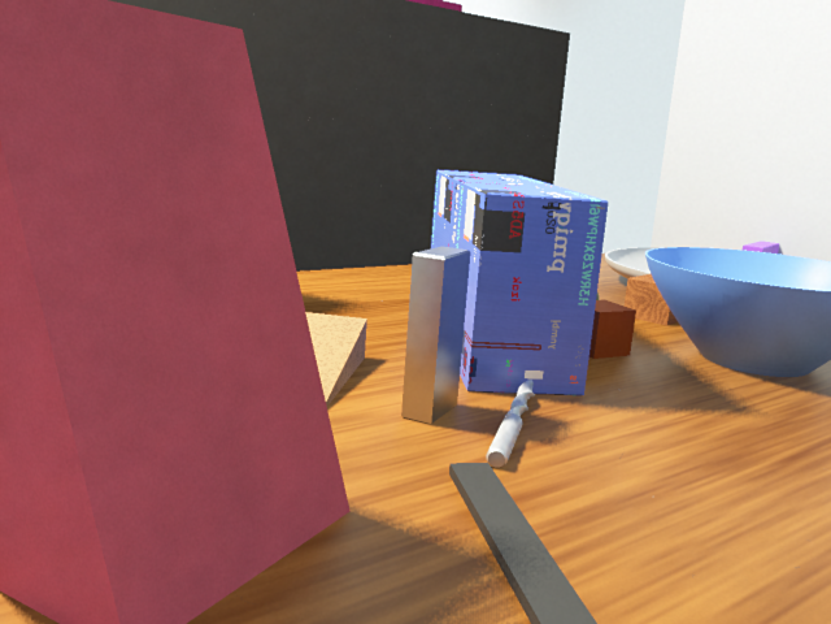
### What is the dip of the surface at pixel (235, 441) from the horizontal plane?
Approx. 71°.

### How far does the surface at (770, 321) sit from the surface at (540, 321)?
Approx. 5 inches.

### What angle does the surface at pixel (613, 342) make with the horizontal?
Approx. 90°.

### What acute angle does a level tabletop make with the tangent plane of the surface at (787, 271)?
Approx. 62°.

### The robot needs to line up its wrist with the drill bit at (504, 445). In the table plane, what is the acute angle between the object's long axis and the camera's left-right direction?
Approx. 74°.

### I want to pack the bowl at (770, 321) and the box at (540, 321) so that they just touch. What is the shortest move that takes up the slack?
Approx. 2 inches.

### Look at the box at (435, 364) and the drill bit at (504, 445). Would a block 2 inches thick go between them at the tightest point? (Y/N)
N.

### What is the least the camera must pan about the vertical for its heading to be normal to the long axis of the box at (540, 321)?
Approx. 85°.

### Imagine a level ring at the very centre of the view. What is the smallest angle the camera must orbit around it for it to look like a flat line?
Approx. 13°.

